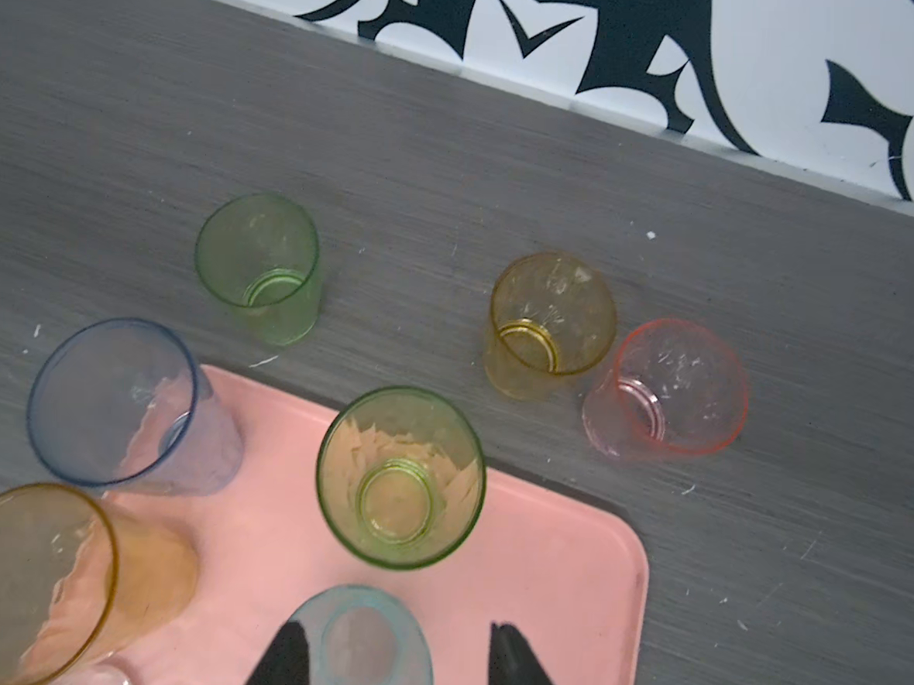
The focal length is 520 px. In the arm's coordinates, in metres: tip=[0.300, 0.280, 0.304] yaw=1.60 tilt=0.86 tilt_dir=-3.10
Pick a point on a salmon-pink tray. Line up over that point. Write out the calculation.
Salmon-pink tray: pixel (550, 568)
Going straight down, the gripper lands at: (405, 606)
Offset right in the picture ≈ 0.103 m
Offset up in the picture ≈ 0.018 m
Picture right, in the arm's axes = (cos(yaw), sin(yaw)) = (cos(1.60), sin(1.60)) = (-0.029, 1.000)
Picture up, in the arm's axes = (-sin(yaw), cos(yaw)) = (-1.000, -0.029)
Move = offset right × picture right + offset up × picture up = 0.103 × (-0.029, 1.000) + 0.018 × (-1.000, -0.029) = (-0.021, 0.102) m
Goal = tip + move = (0.300, 0.280) + (-0.021, 0.102) = (0.279, 0.382) m
Length of the move = √((-0.021)² + 0.102²) = 0.104 m
Lined up before the move (within 0.02 m)? 0.104 ≥ 0.02, so no
